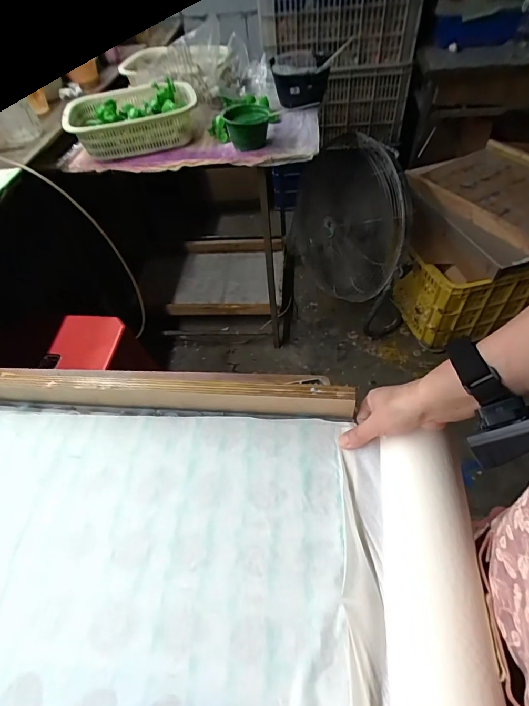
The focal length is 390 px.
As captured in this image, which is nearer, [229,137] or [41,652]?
[41,652]

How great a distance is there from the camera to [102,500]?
0.410 meters

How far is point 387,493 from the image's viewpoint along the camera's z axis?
1.218 feet

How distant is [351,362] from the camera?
1406 mm

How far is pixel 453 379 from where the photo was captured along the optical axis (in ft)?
1.115

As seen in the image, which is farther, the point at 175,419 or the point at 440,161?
the point at 440,161

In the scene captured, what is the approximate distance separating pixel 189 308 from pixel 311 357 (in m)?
0.500

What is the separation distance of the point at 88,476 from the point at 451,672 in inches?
14.76

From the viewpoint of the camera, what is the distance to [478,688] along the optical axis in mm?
275

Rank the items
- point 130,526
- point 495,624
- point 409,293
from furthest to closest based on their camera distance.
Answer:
point 409,293 > point 130,526 > point 495,624

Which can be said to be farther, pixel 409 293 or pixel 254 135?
pixel 409 293

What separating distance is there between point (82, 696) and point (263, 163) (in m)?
0.935

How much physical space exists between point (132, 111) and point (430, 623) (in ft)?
3.761

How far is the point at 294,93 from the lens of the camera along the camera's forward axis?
3.424 feet

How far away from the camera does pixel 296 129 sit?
1010 mm

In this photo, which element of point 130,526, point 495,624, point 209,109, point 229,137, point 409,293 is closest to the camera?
point 495,624

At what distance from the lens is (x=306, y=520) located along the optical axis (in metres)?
0.382

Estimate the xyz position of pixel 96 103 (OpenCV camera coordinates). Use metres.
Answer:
(-0.415, -0.616, 0.961)

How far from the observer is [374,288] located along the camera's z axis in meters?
1.343

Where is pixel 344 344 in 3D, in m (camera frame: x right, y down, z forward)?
(0.298, -0.031, 1.457)

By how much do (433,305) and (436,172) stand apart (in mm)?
559

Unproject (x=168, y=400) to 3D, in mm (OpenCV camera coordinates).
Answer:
(-113, 55, 458)

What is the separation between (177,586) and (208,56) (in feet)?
3.841
